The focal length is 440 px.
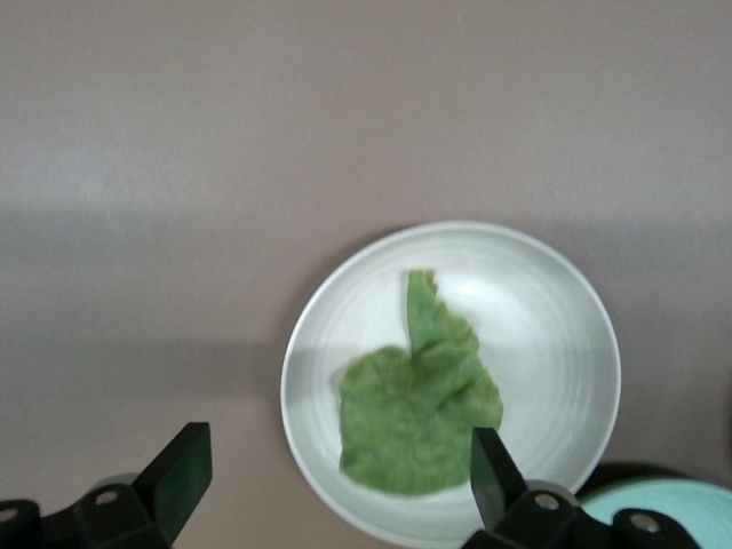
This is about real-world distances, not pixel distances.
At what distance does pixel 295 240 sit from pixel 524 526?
20.2 cm

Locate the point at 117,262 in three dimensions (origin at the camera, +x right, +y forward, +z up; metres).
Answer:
(-0.151, 0.263, 0.010)

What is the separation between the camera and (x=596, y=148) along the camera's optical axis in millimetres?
263

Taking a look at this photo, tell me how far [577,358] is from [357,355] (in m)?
0.133

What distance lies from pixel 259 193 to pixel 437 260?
11.2 centimetres

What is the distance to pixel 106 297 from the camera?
0.265 m

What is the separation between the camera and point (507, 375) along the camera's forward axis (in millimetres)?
276

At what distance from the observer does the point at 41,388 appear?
272mm

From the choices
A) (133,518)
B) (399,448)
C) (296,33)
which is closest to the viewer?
(133,518)

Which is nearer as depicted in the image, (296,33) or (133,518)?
(133,518)

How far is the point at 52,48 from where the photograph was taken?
0.245 meters

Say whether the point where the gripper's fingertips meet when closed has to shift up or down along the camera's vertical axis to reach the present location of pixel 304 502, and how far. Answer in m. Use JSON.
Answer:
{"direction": "down", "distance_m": 0.084}

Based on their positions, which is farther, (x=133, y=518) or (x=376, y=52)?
(x=376, y=52)

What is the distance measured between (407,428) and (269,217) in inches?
5.91

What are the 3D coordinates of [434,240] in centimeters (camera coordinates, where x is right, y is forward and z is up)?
(3.7, 25.3, 2.2)

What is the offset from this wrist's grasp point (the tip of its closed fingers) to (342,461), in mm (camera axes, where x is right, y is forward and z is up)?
(-7, 111, -51)

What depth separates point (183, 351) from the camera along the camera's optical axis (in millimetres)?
272

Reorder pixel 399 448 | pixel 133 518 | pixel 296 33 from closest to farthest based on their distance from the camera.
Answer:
1. pixel 133 518
2. pixel 296 33
3. pixel 399 448

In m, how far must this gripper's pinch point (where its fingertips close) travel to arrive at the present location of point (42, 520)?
0.091

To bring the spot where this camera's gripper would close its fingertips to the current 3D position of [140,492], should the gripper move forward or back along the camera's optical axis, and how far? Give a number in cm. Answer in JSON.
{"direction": "back", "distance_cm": 5.2}

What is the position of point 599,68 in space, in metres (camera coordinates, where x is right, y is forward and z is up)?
(0.134, 0.256, 0.123)

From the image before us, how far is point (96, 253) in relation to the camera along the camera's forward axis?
261 mm

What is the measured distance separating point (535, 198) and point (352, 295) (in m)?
0.124

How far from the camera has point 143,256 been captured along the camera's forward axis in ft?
0.862

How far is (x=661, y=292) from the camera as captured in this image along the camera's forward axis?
0.277 metres

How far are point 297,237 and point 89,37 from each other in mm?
159
